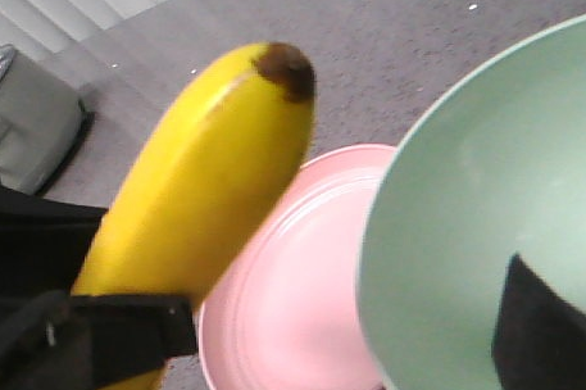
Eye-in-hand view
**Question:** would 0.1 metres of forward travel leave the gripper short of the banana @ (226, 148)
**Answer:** no

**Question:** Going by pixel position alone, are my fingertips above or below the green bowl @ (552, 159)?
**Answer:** below

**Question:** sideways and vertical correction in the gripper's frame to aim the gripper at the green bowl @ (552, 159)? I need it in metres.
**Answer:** 0.131 metres right and 0.039 metres down

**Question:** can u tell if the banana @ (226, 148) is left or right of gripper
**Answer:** left

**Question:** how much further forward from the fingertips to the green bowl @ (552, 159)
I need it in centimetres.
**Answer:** 19.4 centimetres

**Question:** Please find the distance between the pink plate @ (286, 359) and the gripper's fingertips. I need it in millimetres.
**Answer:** 303 millimetres

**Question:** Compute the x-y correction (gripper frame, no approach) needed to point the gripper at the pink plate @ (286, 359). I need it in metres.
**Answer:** 0.002 metres right and 0.191 metres down

